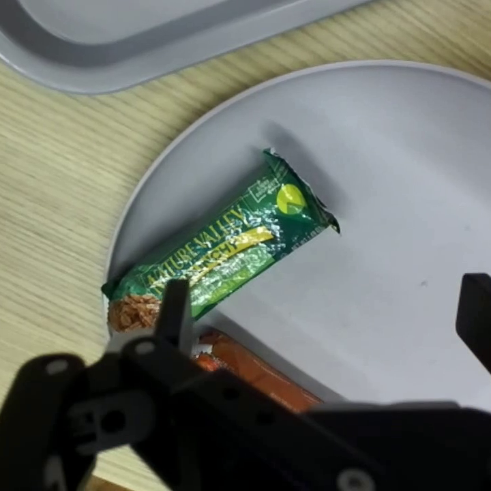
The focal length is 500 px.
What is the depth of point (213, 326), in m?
0.283
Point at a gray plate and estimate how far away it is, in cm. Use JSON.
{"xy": [453, 181], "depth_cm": 24.6}
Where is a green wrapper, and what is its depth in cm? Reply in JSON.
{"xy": [277, 215], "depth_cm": 23.5}
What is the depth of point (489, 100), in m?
0.224
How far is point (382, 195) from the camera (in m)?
0.250
